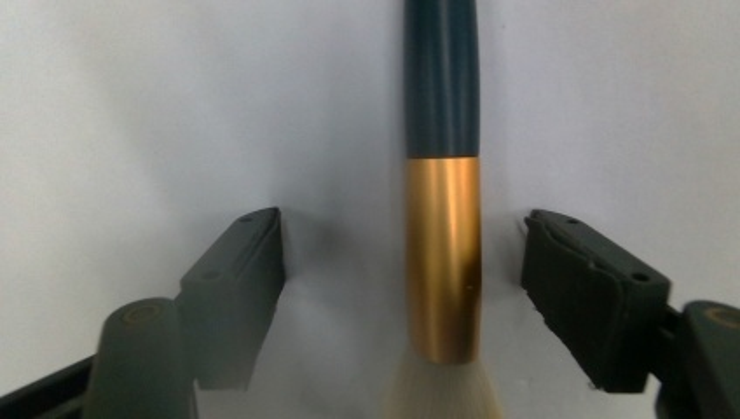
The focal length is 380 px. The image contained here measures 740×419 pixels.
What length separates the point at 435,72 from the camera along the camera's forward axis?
0.071m

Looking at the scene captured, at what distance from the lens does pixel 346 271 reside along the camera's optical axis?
0.351 feet

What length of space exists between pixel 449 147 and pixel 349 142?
35 millimetres

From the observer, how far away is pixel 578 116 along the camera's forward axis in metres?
0.097

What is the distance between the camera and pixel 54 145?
0.101 metres

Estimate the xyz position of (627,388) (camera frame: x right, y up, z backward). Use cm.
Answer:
(4.5, -3.1, -6.5)

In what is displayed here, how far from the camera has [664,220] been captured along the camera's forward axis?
0.336ft

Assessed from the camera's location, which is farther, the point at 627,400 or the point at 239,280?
the point at 627,400

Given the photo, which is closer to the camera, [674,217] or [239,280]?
[239,280]

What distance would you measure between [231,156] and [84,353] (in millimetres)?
78

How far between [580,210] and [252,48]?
96mm

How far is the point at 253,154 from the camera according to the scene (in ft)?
0.329

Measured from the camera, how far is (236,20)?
9.3 centimetres

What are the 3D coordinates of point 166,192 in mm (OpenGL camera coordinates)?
(-55, 5, -103)

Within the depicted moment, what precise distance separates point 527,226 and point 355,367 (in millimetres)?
65

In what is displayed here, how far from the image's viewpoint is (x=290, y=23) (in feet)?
0.305

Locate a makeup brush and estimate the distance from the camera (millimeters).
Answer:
(442,175), 72 millimeters
